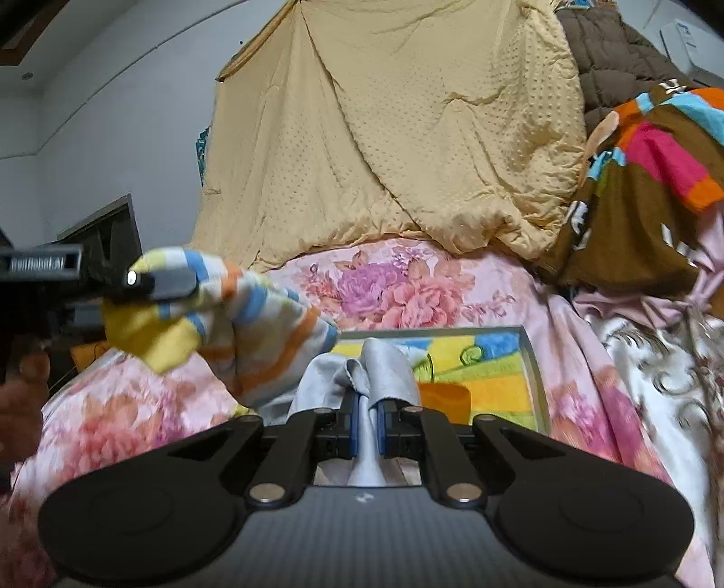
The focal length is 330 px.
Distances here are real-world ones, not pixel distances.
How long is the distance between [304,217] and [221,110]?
71.1 centimetres

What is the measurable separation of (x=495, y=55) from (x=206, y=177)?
3.394 ft

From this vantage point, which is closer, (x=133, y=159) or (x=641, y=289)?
(x=641, y=289)

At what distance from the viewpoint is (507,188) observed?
687mm

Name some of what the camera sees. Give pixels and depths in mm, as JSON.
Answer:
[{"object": "floral bedspread", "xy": [398, 290], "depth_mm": 623}, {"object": "grey cloth", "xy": [371, 371], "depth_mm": 139}, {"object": "shallow box", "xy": [536, 385], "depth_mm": 346}]

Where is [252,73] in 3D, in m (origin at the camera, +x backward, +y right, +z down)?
(-0.956, -0.422, -0.890)

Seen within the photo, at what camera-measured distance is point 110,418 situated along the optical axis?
331 millimetres

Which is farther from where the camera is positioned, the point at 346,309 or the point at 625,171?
the point at 346,309

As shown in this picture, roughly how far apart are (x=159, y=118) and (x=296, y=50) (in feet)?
2.578

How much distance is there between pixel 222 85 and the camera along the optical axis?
1.001 metres

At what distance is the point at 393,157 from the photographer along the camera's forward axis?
0.793 m

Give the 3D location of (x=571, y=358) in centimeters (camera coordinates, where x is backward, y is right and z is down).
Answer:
(-36.1, 25.6, 5.6)

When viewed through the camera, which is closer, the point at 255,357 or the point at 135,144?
the point at 255,357

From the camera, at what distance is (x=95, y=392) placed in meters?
0.338

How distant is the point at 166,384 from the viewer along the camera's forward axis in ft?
1.364

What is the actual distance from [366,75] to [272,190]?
476 millimetres

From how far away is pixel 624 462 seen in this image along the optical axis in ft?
0.680

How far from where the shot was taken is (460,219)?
580mm
